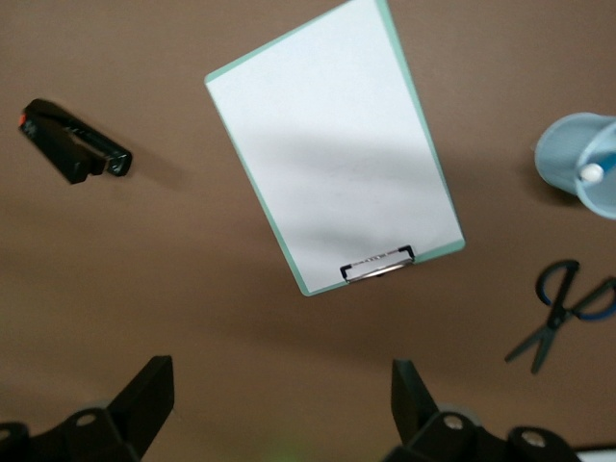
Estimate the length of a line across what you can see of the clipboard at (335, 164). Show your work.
Real size ≈ 30.6 cm
Opposite edges: (292, 31), (372, 275)
Apparent size = √((372 − 292)² + (275 − 31)²) = 257 px
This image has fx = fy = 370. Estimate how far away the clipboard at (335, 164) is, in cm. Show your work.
Distance from the camera = focal length × real size / apparent size = 370 × 30.6 / 257 = 44.1 cm
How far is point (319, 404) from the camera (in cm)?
57.4
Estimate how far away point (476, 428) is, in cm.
10.3
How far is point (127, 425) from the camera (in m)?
0.113
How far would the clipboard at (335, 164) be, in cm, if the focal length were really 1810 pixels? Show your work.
Distance from the camera = focal length × real size / apparent size = 1810 × 30.6 / 257 = 215.5 cm
